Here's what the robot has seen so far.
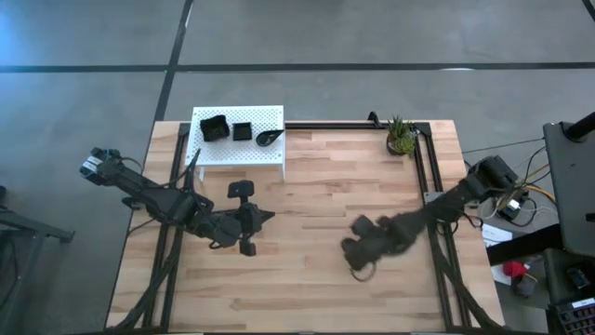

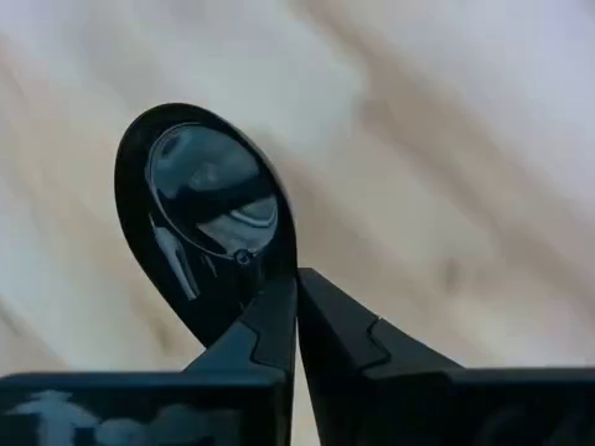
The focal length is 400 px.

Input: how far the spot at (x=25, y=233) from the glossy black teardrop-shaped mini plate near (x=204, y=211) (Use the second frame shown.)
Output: roughly 114 millimeters
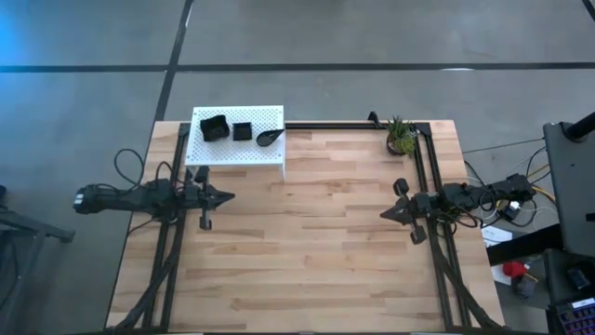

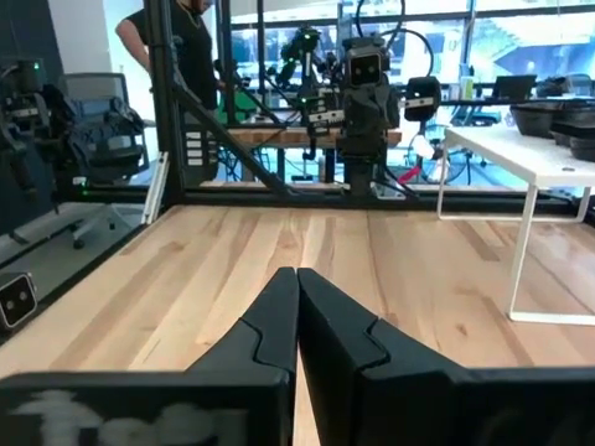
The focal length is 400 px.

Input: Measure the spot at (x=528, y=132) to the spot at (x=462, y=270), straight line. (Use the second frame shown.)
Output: roughly 55 millimeters
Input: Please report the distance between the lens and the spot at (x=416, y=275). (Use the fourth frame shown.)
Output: roughly 519 millimeters
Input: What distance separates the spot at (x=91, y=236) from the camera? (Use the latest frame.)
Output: roughly 2771 millimeters
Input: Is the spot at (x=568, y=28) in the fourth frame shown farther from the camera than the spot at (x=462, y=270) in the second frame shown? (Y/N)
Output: Y
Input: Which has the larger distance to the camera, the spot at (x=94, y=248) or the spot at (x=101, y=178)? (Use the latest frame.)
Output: the spot at (x=94, y=248)
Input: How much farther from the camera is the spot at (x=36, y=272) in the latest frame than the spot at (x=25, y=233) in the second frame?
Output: 2103 millimeters
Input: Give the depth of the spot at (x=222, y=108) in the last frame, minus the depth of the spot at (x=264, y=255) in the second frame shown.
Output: 2000 millimeters
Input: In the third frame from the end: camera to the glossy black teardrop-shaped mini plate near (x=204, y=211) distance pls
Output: roughly 108 millimeters
